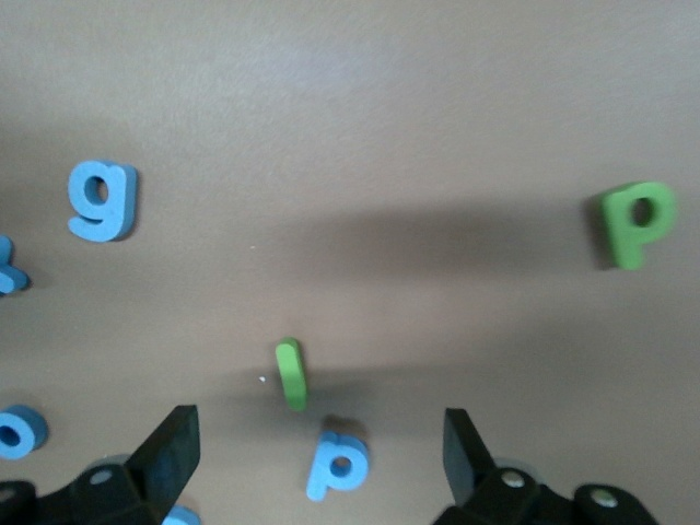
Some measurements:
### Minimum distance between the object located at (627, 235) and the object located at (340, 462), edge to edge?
~13.2 centimeters

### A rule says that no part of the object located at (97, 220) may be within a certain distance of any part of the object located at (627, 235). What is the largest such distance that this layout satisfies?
~18.6 centimeters

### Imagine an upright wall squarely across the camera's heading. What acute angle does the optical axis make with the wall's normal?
~77°

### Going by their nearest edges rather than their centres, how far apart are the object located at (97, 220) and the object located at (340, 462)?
~12.2 centimeters

